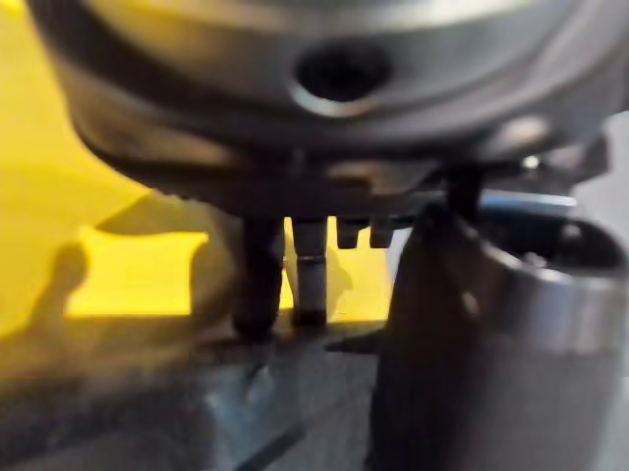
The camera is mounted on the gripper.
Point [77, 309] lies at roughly 3.3 in from the camera.
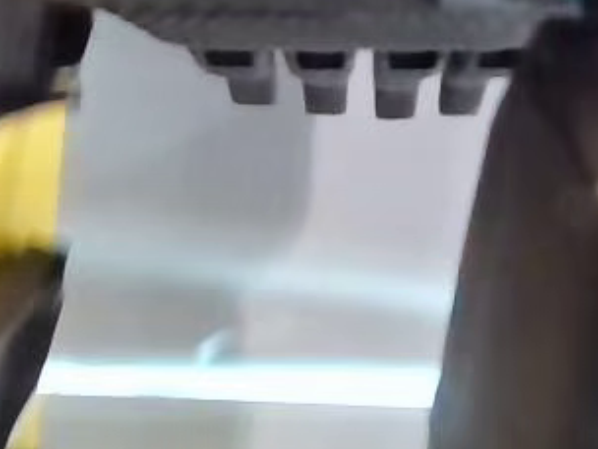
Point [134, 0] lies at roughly 2.2 in from the camera.
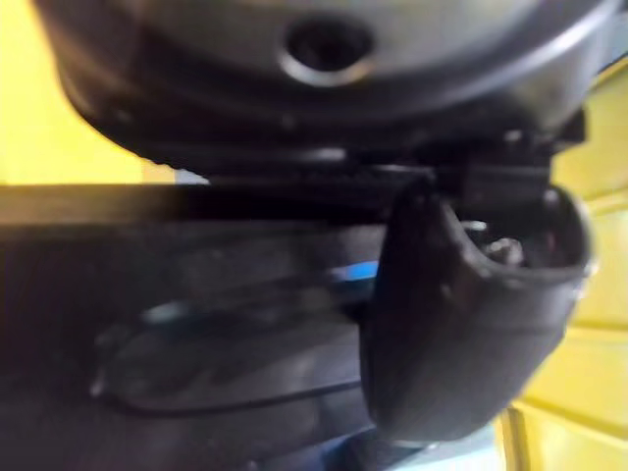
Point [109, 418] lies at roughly 3.0 in from the camera.
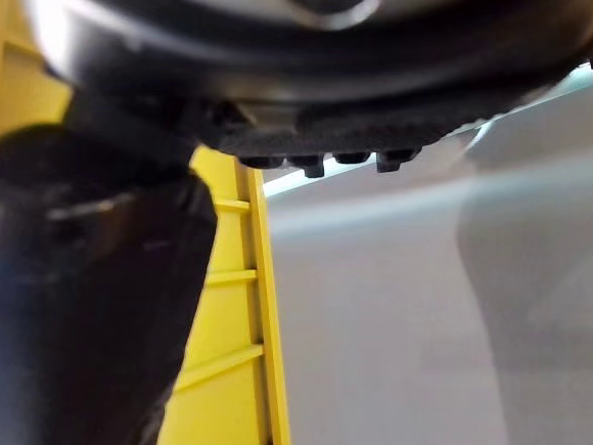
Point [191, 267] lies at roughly 2.5 in from the camera.
